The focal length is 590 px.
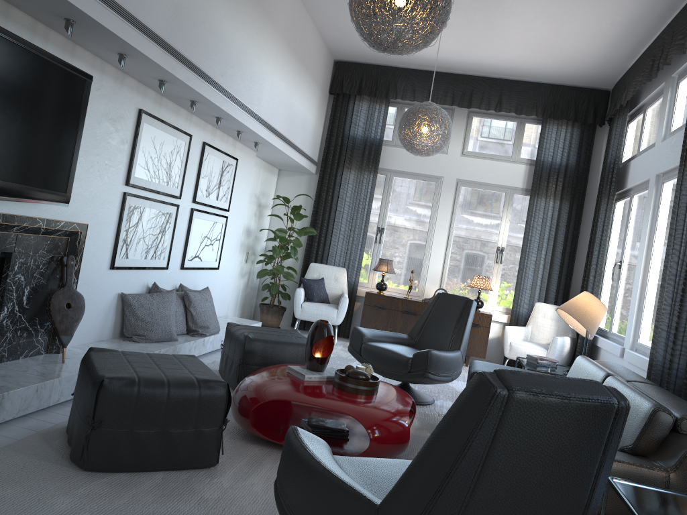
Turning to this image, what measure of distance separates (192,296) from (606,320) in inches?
160

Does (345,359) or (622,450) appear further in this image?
(345,359)

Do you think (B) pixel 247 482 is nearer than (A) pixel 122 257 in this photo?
Yes

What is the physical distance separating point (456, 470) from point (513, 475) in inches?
4.9

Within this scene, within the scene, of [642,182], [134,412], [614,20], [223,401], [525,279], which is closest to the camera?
[134,412]

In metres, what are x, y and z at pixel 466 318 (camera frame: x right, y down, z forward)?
(0.96, 0.66, 4.62)

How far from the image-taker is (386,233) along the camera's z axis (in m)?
7.17

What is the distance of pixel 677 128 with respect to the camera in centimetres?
473

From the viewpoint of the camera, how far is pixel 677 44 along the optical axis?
4478 millimetres

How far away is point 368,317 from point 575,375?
327 cm

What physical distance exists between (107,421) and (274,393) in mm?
829

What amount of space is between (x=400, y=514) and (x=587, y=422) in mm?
462

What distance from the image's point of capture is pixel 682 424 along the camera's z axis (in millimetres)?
2294

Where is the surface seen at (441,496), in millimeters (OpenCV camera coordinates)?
(211, 565, 1278)

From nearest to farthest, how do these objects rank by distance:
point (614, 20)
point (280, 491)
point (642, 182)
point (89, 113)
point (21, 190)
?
point (280, 491), point (21, 190), point (89, 113), point (614, 20), point (642, 182)

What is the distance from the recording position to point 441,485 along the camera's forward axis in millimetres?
1278

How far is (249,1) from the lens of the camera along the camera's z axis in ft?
14.7

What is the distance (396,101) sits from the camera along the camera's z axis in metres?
7.23

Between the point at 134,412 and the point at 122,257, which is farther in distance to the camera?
the point at 122,257

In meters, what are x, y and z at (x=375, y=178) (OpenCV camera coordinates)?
(0.38, -0.65, 7.07)

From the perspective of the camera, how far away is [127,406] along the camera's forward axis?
92.1 inches

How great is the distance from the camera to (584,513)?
4.48 feet

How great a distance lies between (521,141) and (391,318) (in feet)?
8.38
